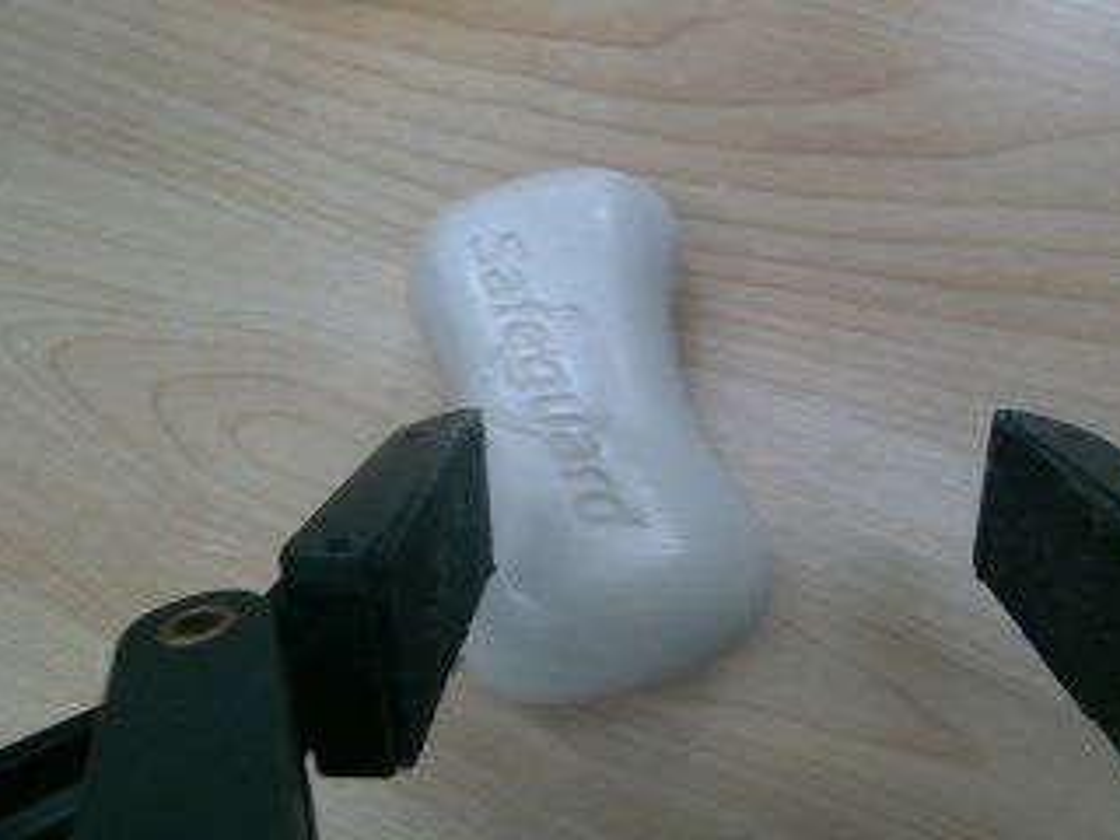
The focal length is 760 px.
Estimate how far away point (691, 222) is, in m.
0.162
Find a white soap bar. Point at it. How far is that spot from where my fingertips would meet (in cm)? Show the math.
Where the fingertips would meet: at (734, 463), depth ≈ 11.2 cm
White soap bar: at (589, 460), depth ≈ 11.7 cm
Forward = object depth - fingertip depth = 11.7 - 11.2 = 0.5 cm
Right of the fingertips ≈ -2.2 cm
Down from the fingertips ≈ 0.0 cm
Total distance = √(forward² + right² + down²) = √(0.5² + (-2.2)² + 0.0²) = 2.3 cm
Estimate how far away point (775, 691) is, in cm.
13.0
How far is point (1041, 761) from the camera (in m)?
0.122
